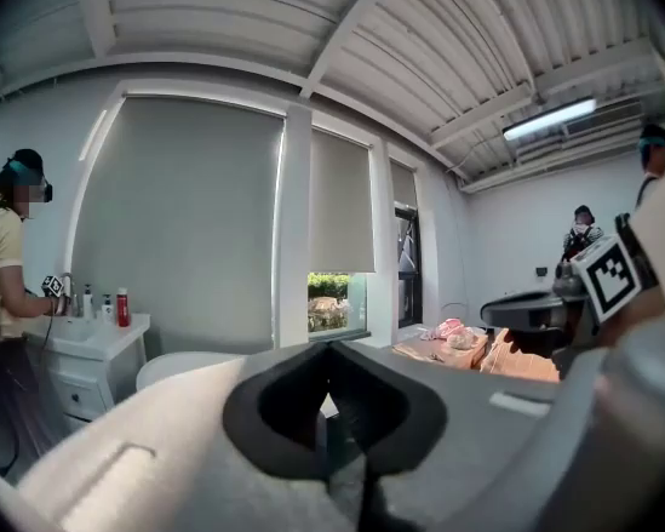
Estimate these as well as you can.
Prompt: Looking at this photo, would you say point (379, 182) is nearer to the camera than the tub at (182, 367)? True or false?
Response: False.

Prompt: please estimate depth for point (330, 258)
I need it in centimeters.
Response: 156.0

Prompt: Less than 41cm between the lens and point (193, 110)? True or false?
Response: False.

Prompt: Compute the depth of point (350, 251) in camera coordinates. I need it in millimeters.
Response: 1674

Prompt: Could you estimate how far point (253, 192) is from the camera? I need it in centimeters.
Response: 125.3

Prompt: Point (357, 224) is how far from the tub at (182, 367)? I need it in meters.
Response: 1.709

